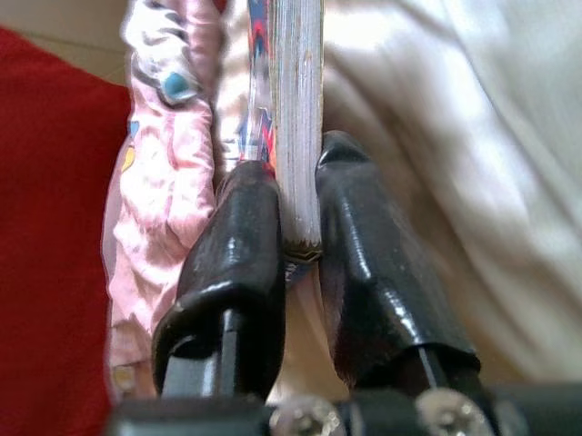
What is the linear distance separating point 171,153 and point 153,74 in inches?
3.76

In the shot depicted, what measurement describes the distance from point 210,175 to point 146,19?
0.729 ft

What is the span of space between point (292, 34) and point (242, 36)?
236 mm

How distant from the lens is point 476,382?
6.8cm

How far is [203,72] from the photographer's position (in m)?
0.36

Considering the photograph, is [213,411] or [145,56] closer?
[213,411]

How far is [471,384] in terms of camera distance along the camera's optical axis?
68 mm

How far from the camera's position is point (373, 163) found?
0.08m

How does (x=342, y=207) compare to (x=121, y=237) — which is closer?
(x=342, y=207)

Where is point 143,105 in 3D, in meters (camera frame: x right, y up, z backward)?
(-0.152, 0.116, -0.380)

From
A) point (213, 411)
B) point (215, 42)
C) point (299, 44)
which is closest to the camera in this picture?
point (213, 411)

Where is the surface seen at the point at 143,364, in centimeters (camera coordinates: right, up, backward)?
(-14.5, -15.0, -36.5)

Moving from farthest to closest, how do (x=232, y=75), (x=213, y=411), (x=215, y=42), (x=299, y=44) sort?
(x=215, y=42) → (x=232, y=75) → (x=299, y=44) → (x=213, y=411)

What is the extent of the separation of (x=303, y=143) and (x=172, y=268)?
269 mm

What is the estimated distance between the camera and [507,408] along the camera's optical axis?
0.178 ft

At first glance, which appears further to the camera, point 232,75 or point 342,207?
point 232,75

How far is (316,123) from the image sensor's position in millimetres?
80

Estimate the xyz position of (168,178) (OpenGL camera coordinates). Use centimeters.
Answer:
(-11.5, 3.6, -35.2)

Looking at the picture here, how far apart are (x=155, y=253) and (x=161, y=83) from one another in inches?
6.93

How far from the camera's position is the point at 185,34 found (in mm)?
356

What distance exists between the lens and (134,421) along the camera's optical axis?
0.05m

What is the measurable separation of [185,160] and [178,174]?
0.050ft

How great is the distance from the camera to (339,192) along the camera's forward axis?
0.07 meters
